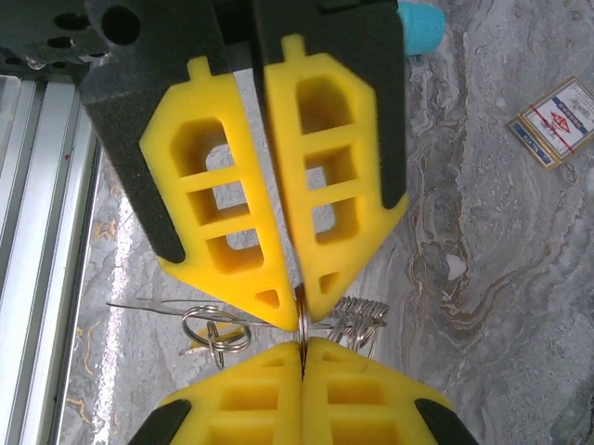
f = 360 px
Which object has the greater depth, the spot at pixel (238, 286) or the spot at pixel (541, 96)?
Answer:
spot at pixel (541, 96)
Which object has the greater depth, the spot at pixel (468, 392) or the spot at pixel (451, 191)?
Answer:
spot at pixel (451, 191)
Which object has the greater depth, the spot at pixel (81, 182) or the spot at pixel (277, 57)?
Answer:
spot at pixel (81, 182)
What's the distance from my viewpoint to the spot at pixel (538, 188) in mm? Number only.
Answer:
335
